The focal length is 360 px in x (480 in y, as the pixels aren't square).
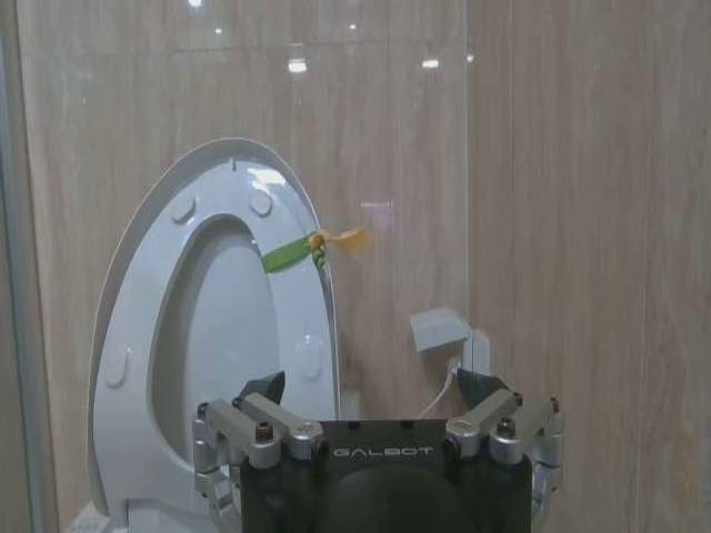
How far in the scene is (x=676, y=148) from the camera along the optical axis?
0.290 m

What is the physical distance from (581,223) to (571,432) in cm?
18.9

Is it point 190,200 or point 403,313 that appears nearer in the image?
point 190,200

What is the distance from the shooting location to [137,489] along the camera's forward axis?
527mm

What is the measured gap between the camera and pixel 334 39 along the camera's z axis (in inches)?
32.92

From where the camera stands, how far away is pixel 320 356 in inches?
20.52

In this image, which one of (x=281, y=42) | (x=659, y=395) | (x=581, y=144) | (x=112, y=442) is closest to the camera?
(x=659, y=395)

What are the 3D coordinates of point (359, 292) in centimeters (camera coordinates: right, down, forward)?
(0.7, 3.9, 87.6)

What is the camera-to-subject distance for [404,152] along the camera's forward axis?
0.856 meters

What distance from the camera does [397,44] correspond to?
2.747ft

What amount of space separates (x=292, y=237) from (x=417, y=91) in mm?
463

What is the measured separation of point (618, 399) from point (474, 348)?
363mm

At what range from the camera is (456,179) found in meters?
0.853

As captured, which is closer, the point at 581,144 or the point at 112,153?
the point at 581,144

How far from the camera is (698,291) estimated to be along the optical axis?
0.883 feet

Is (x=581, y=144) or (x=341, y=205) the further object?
(x=341, y=205)

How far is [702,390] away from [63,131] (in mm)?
1174

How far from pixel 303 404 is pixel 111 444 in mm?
293

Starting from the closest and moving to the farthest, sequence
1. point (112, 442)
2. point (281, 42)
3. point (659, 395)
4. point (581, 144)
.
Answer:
point (659, 395) → point (581, 144) → point (112, 442) → point (281, 42)

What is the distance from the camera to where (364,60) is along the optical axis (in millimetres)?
840

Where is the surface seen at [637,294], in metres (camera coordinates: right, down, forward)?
(0.259, 0.017, 0.328)

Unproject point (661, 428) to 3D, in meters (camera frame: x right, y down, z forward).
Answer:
(0.260, 0.100, 0.302)

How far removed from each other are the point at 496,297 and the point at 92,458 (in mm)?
696
